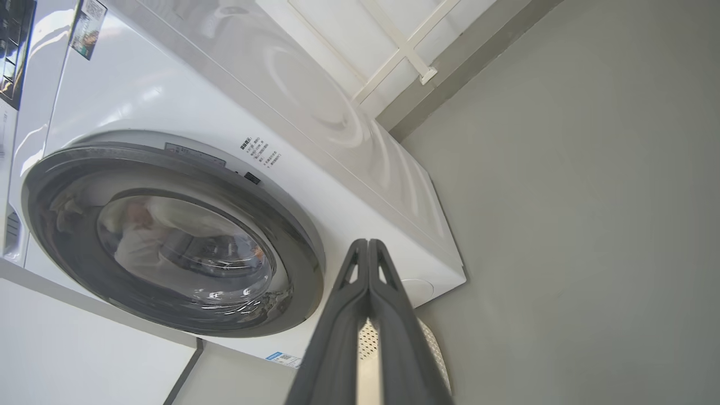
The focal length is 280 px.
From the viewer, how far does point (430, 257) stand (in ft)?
1.614

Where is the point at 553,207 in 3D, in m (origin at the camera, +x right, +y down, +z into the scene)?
(0.363, 0.013, 0.509)

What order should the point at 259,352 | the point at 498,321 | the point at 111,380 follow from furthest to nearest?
the point at 111,380 > the point at 259,352 > the point at 498,321

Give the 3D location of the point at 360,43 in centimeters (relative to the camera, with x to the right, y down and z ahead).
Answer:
(0.8, -60.9, 105.5)

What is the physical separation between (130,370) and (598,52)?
2.303 meters

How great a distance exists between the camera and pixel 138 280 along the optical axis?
0.529m

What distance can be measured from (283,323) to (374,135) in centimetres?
44.7

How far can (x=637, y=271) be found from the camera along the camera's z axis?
363mm

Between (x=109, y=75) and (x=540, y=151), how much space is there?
74.4 centimetres

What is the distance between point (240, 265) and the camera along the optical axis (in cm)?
60.5

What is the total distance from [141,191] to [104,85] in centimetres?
13.8

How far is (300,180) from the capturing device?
386 mm

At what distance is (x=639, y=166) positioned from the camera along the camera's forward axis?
43.2 centimetres

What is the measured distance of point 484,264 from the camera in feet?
1.813

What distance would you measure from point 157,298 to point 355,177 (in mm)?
487

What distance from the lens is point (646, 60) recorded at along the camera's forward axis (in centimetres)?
51.8

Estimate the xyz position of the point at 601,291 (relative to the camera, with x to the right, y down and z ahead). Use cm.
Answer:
(34.7, 13.0, 38.3)

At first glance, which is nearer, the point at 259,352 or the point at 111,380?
the point at 259,352

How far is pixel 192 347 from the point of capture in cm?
153.2

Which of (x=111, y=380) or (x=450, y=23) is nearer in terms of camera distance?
(x=450, y=23)

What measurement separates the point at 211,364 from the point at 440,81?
167.1 cm

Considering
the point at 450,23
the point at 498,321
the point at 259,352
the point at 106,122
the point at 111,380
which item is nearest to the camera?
the point at 106,122

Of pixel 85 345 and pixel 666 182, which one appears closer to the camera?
pixel 666 182
